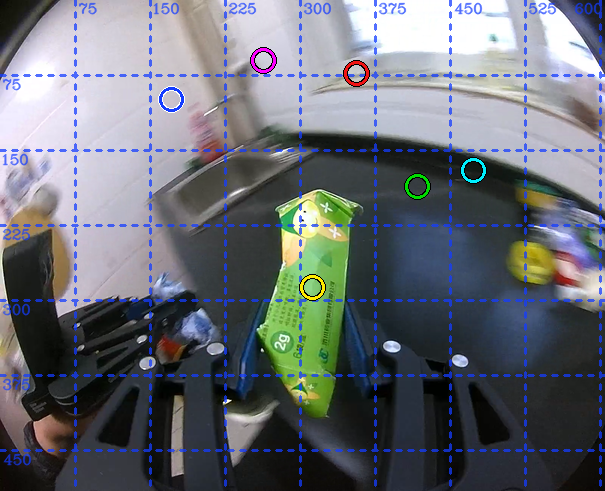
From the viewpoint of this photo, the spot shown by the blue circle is 77.8 cm away.
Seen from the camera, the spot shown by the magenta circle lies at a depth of 55.5 cm.
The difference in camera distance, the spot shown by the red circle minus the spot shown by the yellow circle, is 36.5 cm.
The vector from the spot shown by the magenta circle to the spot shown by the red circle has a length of 31.3 cm.
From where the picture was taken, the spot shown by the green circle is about 38.0 cm away.
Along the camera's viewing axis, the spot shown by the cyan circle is 34.7 cm out.
